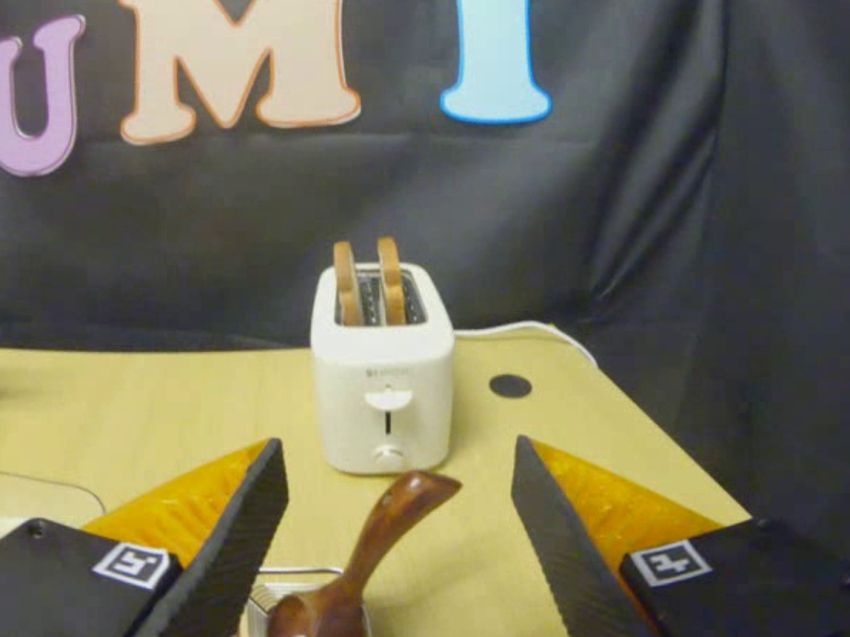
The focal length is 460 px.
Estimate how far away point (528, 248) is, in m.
0.694
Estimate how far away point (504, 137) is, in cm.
66.4
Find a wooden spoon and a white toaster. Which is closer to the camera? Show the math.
Wooden spoon: pixel (351, 580), depth ≈ 18.8 cm
White toaster: pixel (381, 374), depth ≈ 35.4 cm
Depths: 18.8 < 35.4
Closer: wooden spoon
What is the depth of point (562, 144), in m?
0.657
